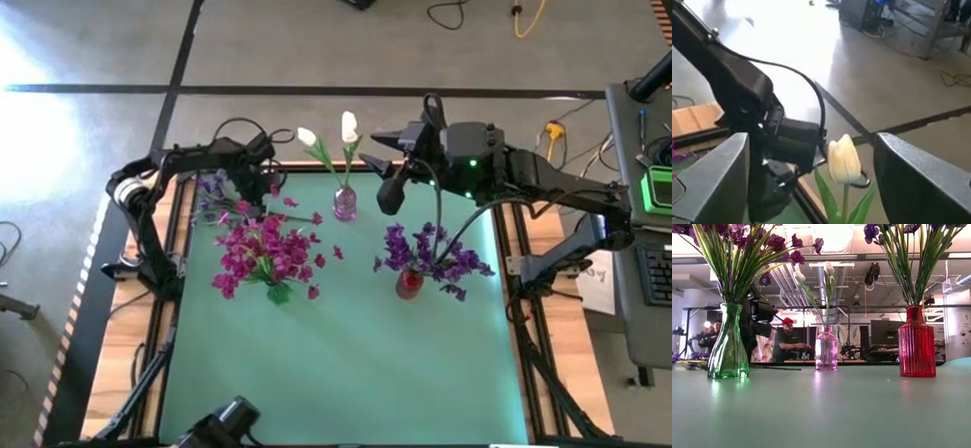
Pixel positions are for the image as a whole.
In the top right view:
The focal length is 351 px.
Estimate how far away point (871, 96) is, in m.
2.610
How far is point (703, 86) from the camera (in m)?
2.390
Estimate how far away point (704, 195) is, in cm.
6.7
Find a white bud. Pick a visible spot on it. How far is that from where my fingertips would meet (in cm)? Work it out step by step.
Where the fingertips would meet: pixel (821, 151), depth ≈ 10.9 cm
White bud: pixel (845, 160), depth ≈ 34.6 cm
Forward = object depth − fingertip depth = 34.6 − 10.9 = 23.7 cm
Right of the fingertips ≈ 4.7 cm
Down from the fingertips ≈ 4.9 cm
Total distance = √(forward² + right² + down²) = √(23.7² + 4.7² + 4.9²) = 24.7 cm
